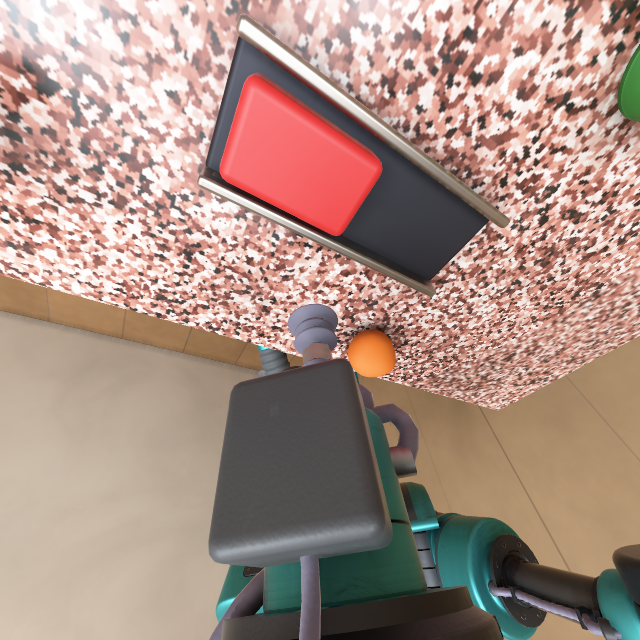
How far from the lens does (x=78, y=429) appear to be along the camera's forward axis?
1.106 metres

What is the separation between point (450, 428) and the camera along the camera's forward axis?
1.139 m

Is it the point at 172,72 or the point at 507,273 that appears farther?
the point at 507,273

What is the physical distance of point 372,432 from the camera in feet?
0.266

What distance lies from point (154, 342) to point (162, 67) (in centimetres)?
158.9

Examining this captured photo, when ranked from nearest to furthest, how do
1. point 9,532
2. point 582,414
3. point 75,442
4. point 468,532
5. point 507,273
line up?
point 507,273
point 468,532
point 582,414
point 9,532
point 75,442

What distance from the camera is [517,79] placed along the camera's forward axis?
0.159 metres

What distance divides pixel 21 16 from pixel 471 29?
217 mm

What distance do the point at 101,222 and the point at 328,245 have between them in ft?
0.526

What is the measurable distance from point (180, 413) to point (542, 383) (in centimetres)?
142.5

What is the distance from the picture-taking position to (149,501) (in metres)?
1.070

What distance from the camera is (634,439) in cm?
69.8

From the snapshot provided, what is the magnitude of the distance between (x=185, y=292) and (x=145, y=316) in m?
1.335

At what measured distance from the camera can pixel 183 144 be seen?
0.165m

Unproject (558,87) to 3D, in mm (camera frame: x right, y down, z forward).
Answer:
(142, -139, 163)

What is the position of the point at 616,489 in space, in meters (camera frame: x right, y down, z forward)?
(0.758, 0.433, 0.700)

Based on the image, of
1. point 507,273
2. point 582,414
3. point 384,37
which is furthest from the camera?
point 582,414

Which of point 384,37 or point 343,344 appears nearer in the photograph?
point 384,37

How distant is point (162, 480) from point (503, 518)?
1272 millimetres

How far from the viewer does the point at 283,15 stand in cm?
13.3

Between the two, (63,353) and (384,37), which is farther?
(63,353)

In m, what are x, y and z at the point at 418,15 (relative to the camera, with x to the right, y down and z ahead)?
(0.049, -0.153, 0.137)

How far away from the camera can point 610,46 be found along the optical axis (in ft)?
0.501
